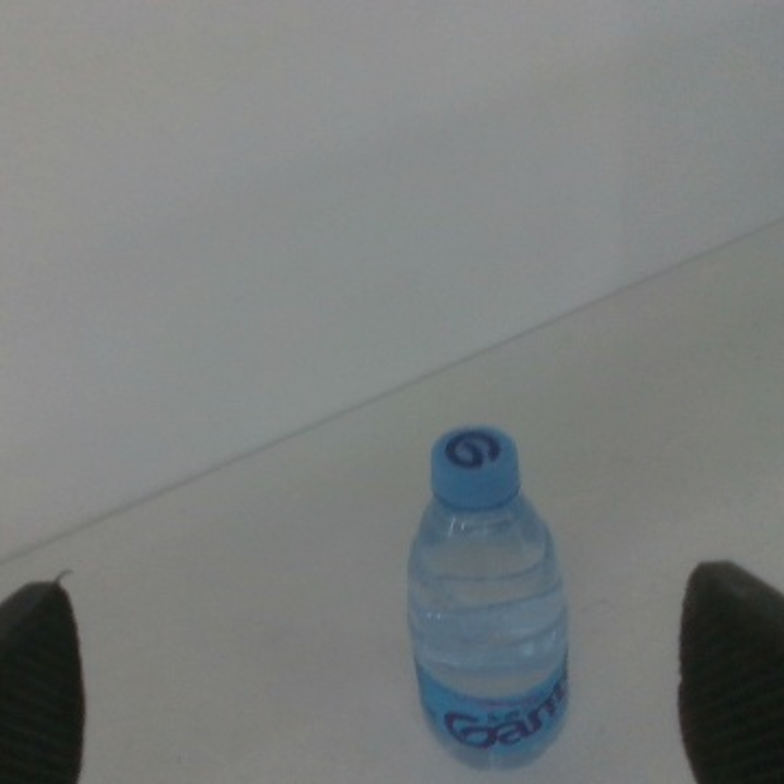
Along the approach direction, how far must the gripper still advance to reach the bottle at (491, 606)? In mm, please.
I'd say 206mm.

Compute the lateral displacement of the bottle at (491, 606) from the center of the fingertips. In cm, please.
Roughly 4.8cm right for the bottle at (491, 606).

